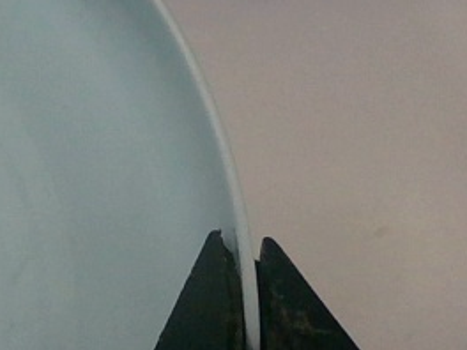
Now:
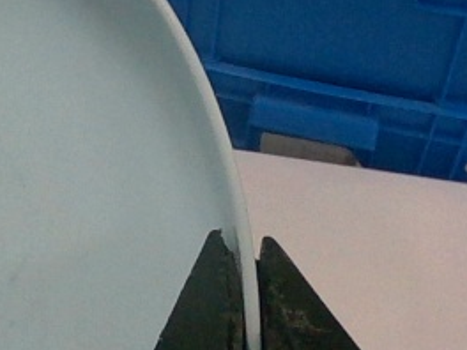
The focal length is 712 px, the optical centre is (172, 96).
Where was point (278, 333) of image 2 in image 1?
on the gripper
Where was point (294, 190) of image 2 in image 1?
[218, 22]
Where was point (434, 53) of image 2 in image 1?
out of view
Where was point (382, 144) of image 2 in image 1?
out of view
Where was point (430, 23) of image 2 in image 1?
out of view
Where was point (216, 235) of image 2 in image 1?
on the gripper
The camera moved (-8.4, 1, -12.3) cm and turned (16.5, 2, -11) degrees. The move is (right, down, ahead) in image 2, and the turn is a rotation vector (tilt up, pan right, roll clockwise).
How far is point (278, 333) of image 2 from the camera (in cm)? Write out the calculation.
Same point in image 1: it moves with the camera, so can't triangulate
Depth ≈ 7.8 cm
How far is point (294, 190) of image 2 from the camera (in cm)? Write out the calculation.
Same point in image 1: (218, 22)
Lens distortion: small
With the camera's turn undone = (218, 22) rotated by (-16.5, -2, 11) degrees = (187, 235)
Parallax in x = 187 - 294 = -107 px
Pixels from centre = 187 - 172 = 15 px
Depth = (focal length · move right - pixels from centre · move ahead) / parallax = (712 · (-8.4) - 15 · (-12.3)) / (-107) = (-5980.8 - (-184.5)) / (-107) = -5796.3 / (-107) = 54.2 cm
